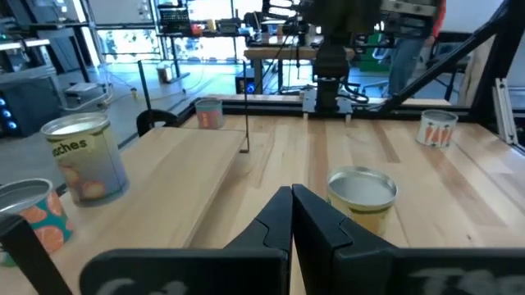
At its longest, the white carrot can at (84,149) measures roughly 11.1 cm.
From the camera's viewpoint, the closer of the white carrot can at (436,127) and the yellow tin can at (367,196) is the yellow tin can.
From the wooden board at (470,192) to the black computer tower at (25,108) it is 336.6 cm.
